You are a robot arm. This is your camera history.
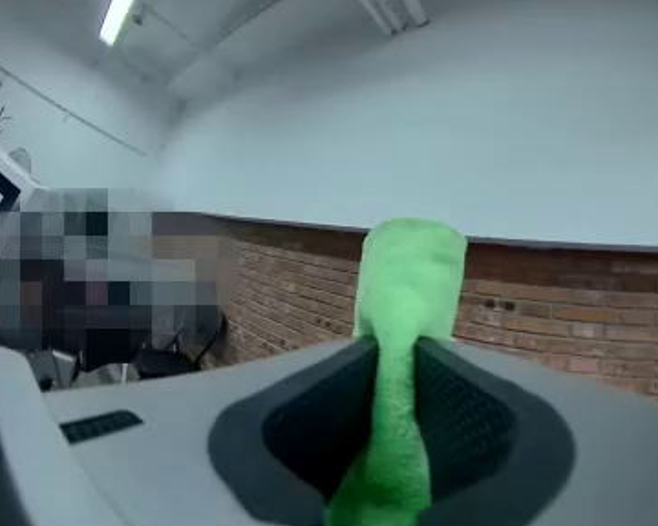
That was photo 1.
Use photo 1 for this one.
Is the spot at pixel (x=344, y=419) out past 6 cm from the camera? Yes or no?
yes

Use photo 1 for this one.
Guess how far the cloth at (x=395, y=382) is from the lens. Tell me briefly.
Depth: 11.0 cm.

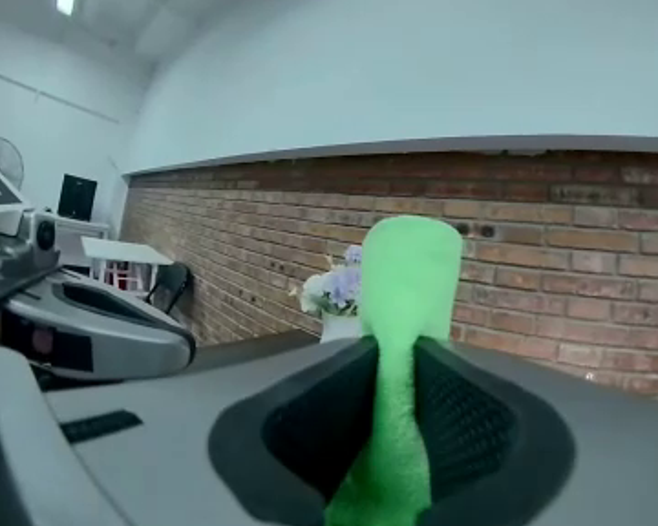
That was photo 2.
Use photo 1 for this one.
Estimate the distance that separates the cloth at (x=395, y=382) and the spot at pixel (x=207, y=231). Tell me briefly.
~251.0 cm

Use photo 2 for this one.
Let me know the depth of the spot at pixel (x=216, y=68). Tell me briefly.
Looks like 161.0 cm.

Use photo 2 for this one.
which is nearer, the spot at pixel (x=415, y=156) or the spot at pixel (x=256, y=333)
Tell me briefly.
The nearer one is the spot at pixel (x=415, y=156).

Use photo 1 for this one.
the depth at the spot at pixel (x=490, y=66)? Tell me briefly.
Its depth is about 89.1 cm.

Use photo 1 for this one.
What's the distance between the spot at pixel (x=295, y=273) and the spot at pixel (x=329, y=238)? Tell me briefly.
I get 28.6 cm.

